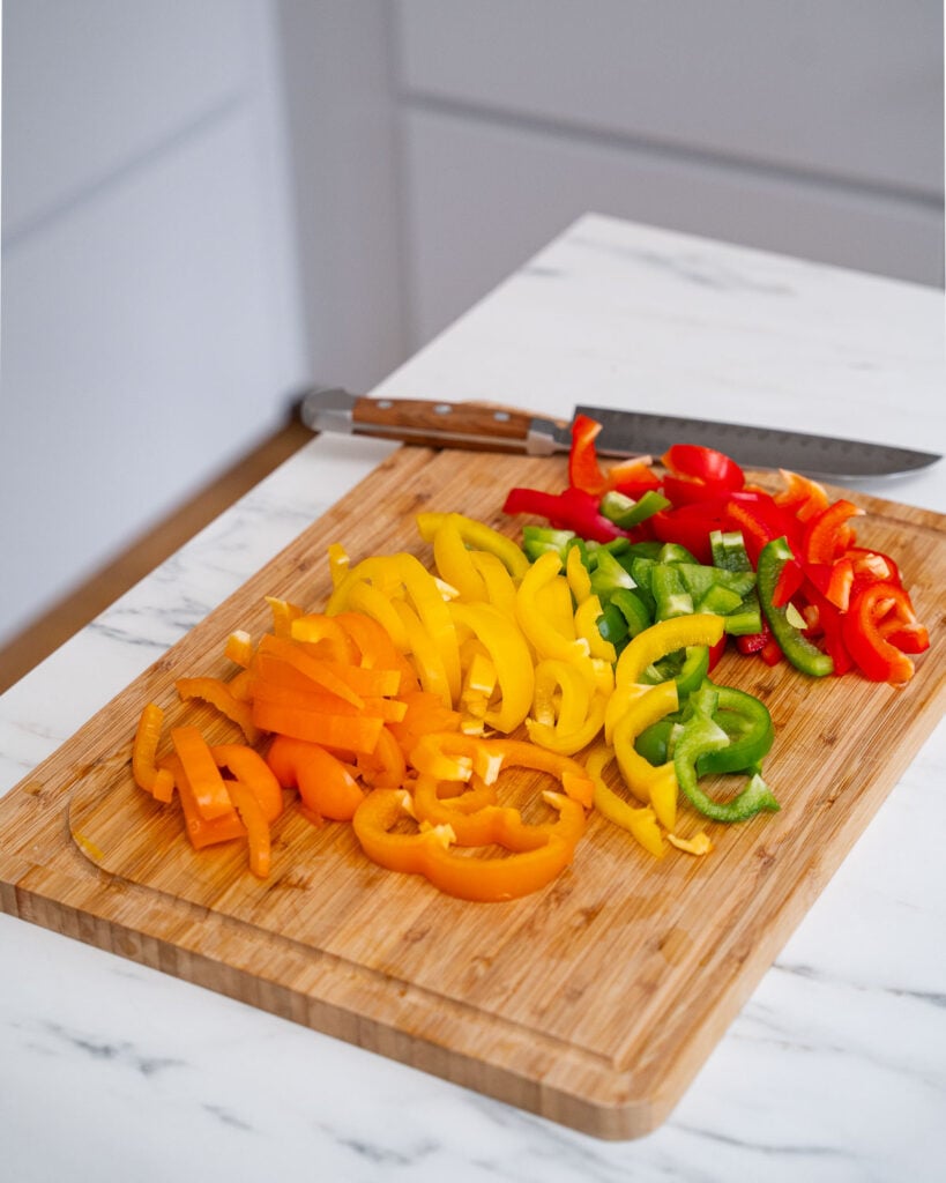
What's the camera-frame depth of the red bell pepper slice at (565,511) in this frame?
Around 109.9 centimeters.
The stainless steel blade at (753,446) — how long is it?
It's about 17.7 centimeters long.
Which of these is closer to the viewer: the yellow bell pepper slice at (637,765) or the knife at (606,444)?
The yellow bell pepper slice, it seems.
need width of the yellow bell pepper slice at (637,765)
Approximately 2.3 centimeters.
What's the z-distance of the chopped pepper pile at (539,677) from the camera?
Roughly 99.7 centimeters.
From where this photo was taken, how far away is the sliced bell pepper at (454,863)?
It's roughly 91.5 centimeters from the lens.
